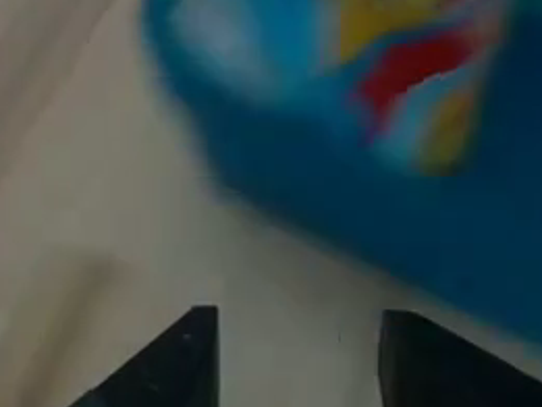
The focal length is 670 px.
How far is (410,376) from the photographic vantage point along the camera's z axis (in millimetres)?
89

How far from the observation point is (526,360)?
0.600 ft

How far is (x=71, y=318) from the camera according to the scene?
0.181 m

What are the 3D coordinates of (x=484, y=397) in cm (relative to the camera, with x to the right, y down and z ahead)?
(2.3, 2.1, 7.3)

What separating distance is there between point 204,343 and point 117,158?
0.400 feet

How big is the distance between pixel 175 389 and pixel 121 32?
168 mm

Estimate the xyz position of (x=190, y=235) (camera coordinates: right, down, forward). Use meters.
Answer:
(-0.023, 0.009, 0.192)

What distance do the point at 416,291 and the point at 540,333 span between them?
0.111ft

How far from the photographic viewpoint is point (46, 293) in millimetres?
184

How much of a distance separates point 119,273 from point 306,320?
0.054 m

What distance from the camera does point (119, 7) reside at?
0.222 meters

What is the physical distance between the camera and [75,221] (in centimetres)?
19.2

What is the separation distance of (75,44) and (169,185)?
0.194 ft

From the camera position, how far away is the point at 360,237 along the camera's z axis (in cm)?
18.2

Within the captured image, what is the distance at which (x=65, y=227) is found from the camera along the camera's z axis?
0.629 ft

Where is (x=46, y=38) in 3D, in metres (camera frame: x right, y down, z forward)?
(-0.073, -0.053, 0.216)

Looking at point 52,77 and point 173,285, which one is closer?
point 173,285

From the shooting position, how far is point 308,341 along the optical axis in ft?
0.598
